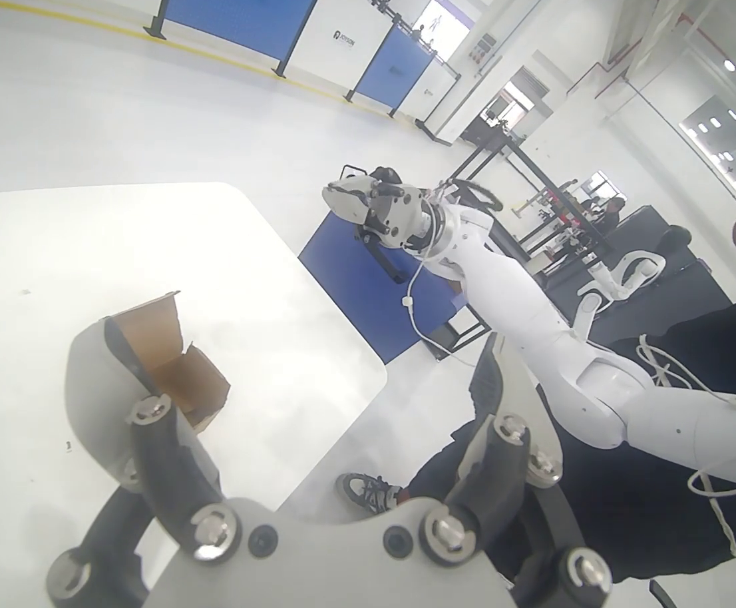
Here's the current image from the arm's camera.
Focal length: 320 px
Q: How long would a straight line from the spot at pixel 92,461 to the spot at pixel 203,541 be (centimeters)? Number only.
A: 38
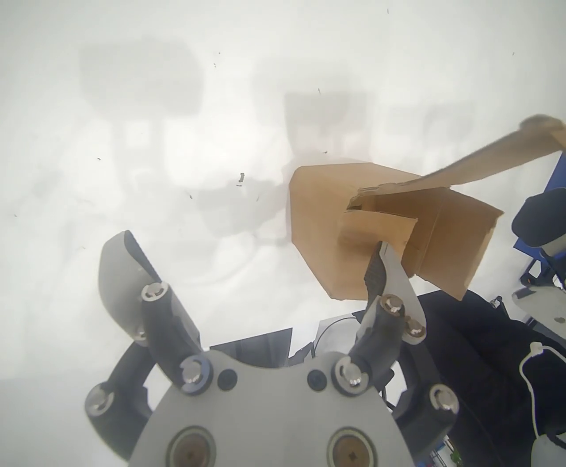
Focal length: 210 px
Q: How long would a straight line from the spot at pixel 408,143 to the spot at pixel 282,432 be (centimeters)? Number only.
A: 25
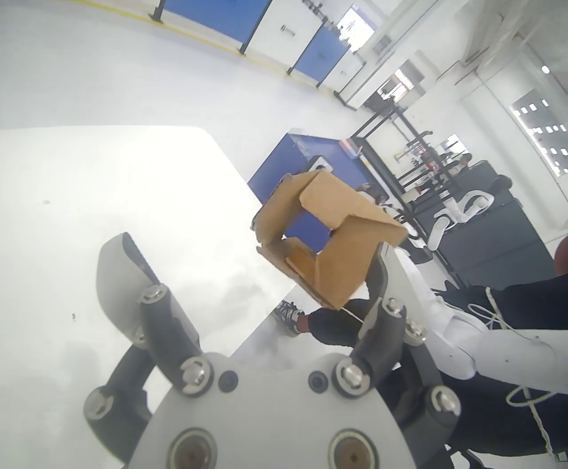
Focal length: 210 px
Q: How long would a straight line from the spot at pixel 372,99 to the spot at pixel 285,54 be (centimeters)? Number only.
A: 334
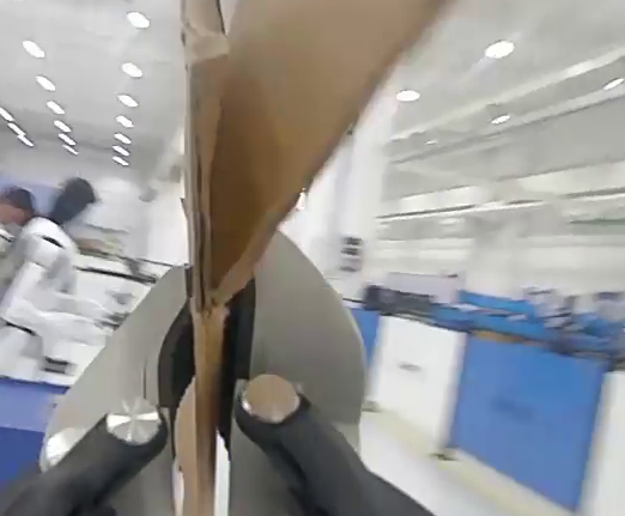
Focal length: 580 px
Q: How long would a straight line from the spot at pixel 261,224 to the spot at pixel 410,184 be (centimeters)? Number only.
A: 721
